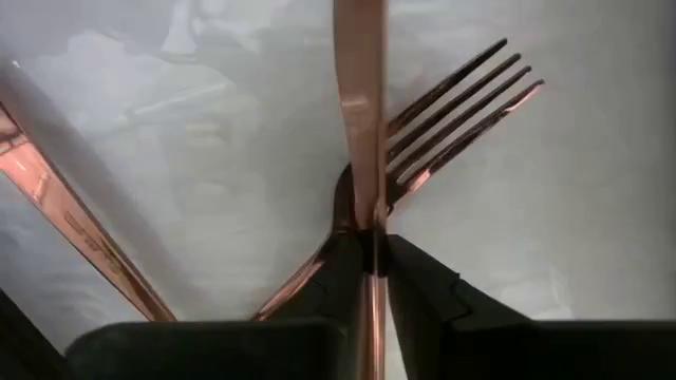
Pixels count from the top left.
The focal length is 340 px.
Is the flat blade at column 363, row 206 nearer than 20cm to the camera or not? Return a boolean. true
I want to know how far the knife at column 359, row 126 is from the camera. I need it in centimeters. around 10.4cm
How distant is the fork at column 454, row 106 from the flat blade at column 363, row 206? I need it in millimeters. around 42mm
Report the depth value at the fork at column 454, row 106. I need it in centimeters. around 10.7cm
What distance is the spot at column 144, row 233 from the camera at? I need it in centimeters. around 11.9cm
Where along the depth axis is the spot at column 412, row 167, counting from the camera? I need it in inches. around 4.4in
